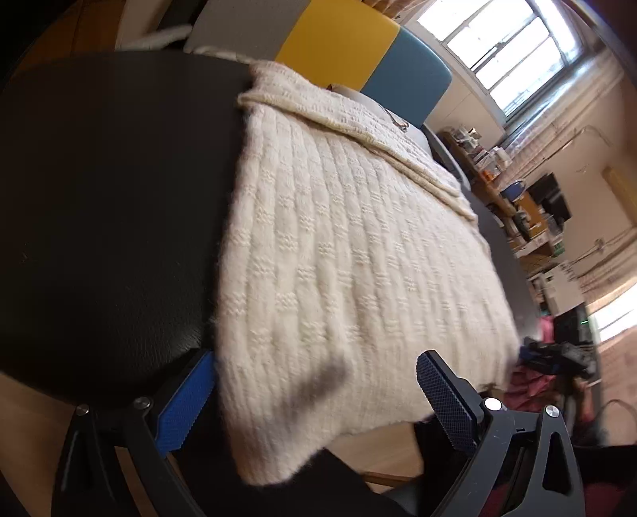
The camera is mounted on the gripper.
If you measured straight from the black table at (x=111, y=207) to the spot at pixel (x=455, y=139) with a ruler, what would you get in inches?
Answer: roughly 65.2 inches
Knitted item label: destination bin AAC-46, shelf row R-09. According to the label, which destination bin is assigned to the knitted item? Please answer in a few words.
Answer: Bin AAC-46
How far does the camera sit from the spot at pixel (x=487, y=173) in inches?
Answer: roughly 45.7 inches
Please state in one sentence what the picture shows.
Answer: The picture shows a cream knitted item draped over a black surface in a room, seen from between the jaws of a gripper.
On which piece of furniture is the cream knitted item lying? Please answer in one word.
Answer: Table
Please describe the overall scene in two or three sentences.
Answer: A cream knitted item is spread over a black table and hangs over its near edge, with the two jaws of a gripper with blue pads visible at the bottom. Behind the table is a chair back with grey, yellow and blue sections. In the background there are bright windows, curtains and a cluttered wooden desk.
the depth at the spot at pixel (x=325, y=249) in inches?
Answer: roughly 6.1 inches
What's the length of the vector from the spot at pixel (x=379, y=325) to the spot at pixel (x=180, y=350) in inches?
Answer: roughly 4.6 inches
